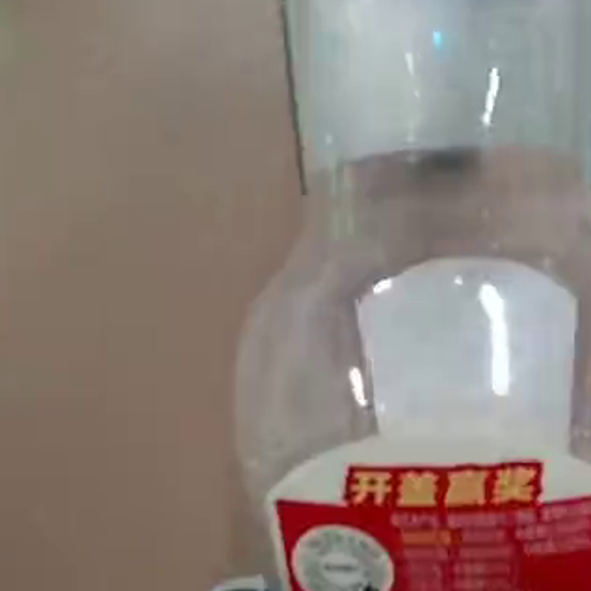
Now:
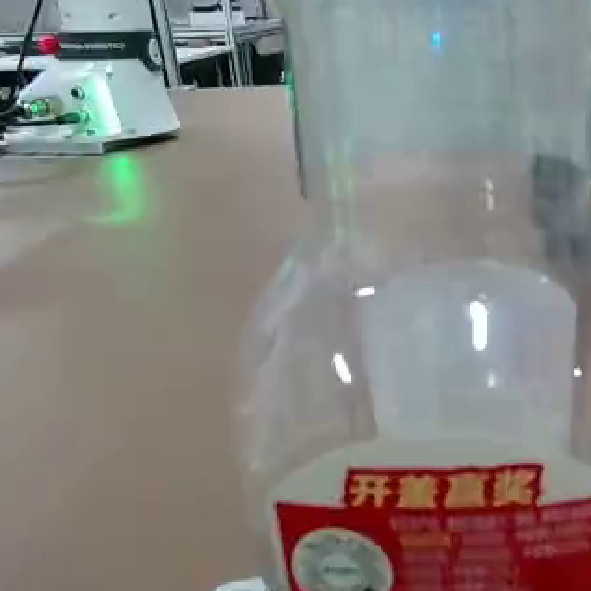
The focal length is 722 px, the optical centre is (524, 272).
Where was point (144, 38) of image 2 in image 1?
out of view
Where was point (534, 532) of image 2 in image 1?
moved
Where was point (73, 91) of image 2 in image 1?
out of view
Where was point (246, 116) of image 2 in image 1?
out of view
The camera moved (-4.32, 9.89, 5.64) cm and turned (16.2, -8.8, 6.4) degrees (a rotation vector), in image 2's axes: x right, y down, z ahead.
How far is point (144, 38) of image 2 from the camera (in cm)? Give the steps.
Same point in image 1: out of view, so can't triangulate
Depth ≈ 97.4 cm
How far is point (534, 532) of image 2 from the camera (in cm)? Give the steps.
Same point in image 1: it moved, so can't triangulate
Depth ≈ 10.2 cm
